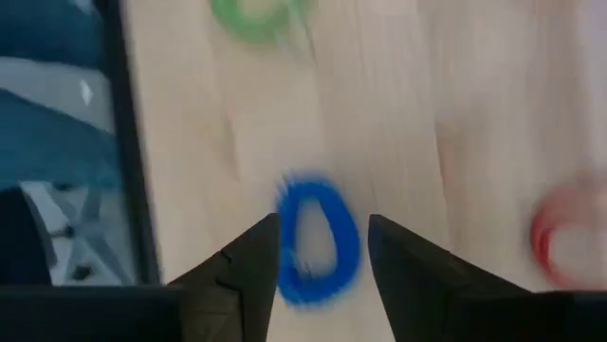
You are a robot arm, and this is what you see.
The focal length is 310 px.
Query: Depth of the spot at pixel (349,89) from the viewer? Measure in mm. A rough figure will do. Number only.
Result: 134
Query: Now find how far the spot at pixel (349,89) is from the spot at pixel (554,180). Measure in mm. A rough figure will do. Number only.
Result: 86
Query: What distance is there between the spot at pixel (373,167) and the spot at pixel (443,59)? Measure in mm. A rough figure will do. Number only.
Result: 52
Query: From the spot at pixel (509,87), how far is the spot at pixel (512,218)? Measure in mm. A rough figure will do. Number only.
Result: 50
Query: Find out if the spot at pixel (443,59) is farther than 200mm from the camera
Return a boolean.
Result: False
